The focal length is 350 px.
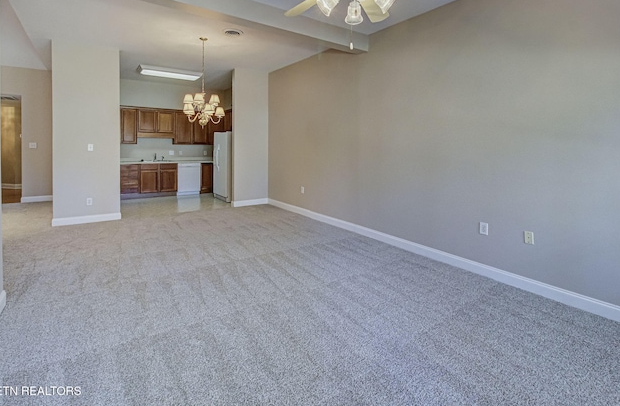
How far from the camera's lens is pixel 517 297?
294 centimetres

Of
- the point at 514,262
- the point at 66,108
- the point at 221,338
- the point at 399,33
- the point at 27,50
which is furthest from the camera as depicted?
the point at 27,50

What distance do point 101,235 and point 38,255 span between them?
89 cm

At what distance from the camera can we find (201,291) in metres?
2.94

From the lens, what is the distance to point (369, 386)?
1814 mm

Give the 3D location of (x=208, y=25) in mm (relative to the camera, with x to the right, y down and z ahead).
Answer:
(-1236, -2155, 4204)

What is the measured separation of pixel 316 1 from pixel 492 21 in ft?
6.64

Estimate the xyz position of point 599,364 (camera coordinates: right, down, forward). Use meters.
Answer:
(1.70, 0.95, 2.03)

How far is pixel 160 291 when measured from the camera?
2.93 m

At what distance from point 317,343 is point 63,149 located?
4.91 metres

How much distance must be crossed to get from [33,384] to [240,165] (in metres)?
5.31

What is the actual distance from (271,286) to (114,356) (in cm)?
131

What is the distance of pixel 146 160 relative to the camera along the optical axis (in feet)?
26.8

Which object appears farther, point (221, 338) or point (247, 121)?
point (247, 121)

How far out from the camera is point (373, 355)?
6.83ft

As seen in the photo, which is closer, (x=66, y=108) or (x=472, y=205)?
(x=472, y=205)

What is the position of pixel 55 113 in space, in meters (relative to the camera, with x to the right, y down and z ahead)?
(-3.61, -1.27, 4.94)

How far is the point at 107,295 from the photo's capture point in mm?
2837

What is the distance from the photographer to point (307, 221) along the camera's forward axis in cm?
566

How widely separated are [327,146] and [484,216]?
2.72 metres

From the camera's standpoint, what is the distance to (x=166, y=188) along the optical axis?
798 centimetres

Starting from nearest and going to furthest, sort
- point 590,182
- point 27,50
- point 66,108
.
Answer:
point 590,182 < point 66,108 < point 27,50
